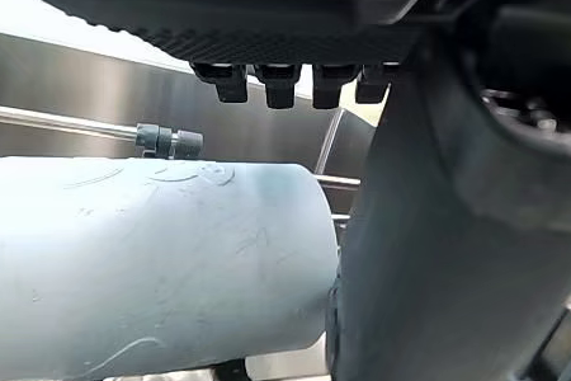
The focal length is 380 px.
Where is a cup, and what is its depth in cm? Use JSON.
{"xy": [136, 267], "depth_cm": 10.9}
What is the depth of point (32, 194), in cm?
10.8
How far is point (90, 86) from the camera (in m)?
0.342
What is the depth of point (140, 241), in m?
0.112
